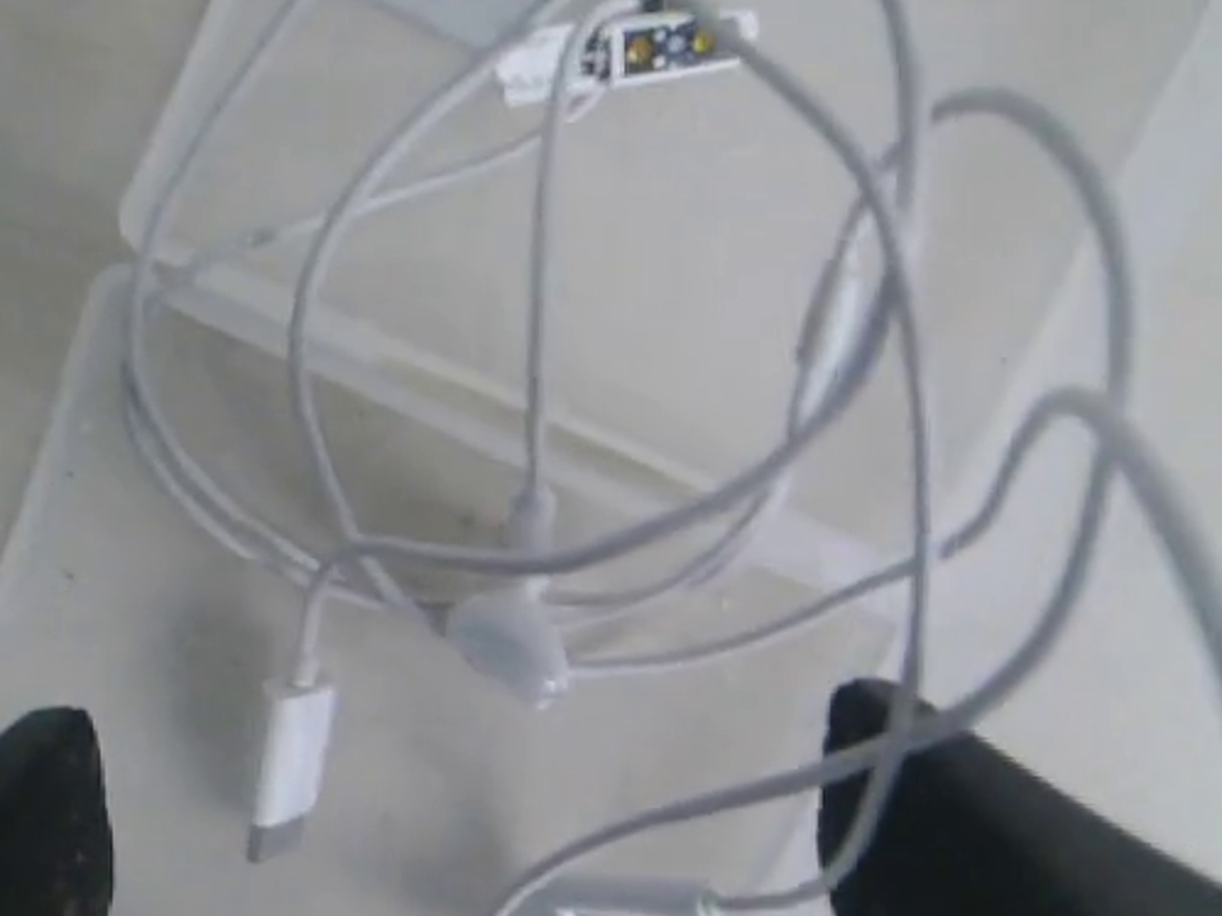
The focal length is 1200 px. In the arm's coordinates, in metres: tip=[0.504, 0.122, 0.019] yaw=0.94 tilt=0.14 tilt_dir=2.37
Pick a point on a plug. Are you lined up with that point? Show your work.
Plug: at (287, 770)
Going straight down, the gripper lands at: (443, 646)
Error right in the image ≈ -0.021 m
Error up in the image ≈ -0.018 m
Image right, in the arm's axes = (cos(yaw), sin(yaw)) = (cos(0.94), sin(0.94)) = (0.590, 0.808)
Image up, in the arm's axes = (-sin(yaw), cos(yaw)) = (-0.808, 0.590)
Move = error right * image right + error up * image up = -0.021 * (0.590, 0.808) + (-0.018) * (-0.808, 0.590) = (0.002, -0.028) m
Goal = tip + move = (0.504, 0.122) + (0.002, -0.028) = (0.506, 0.094) m
Length of the move = sqrt(0.002^2 + (-0.028)^2) = 0.028 m
Lined up (within 0.02 m)? 0.028 >= 0.02, so no
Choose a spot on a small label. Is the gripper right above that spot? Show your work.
Small label: at (642, 52)
Going straight down, the gripper lands at: (443, 646)
Error right in the image ≈ 0.022 m
Error up in the image ≈ 0.074 m
Image right, in the arm's axes = (cos(yaw), sin(yaw)) = (cos(0.94), sin(0.94)) = (0.590, 0.808)
Image up, in the arm's axes = (-sin(yaw), cos(yaw)) = (-0.808, 0.590)
Move = error right * image right + error up * image up = 0.022 * (0.590, 0.808) + 0.074 * (-0.808, 0.590) = (-0.047, 0.061) m
Goal = tip + move = (0.504, 0.122) + (-0.047, 0.061) = (0.457, 0.183) m
Length of the move = sqrt((-0.047)^2 + 0.061^2) = 0.077 m
Lined up (within 0.02 m)? 0.077 >= 0.02, so no
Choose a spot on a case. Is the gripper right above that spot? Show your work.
Case: at (57, 642)
Going straight down, the gripper lands at: (443, 646)
Error right in the image ≈ -0.050 m
Error up in the image ≈ -0.001 m
Image right, in the arm's axes = (cos(yaw), sin(yaw)) = (cos(0.94), sin(0.94)) = (0.590, 0.808)
Image up, in the arm's axes = (-sin(yaw), cos(yaw)) = (-0.808, 0.590)
Move = error right * image right + error up * image up = -0.050 * (0.590, 0.808) + (-0.001) * (-0.808, 0.590) = (-0.029, -0.041) m
Goal = tip + move = (0.504, 0.122) + (-0.029, -0.041) = (0.475, 0.081) m
Length of the move = sqrt((-0.029)^2 + (-0.041)^2) = 0.050 m
Lined up (within 0.02 m)? 0.050 >= 0.02, so no
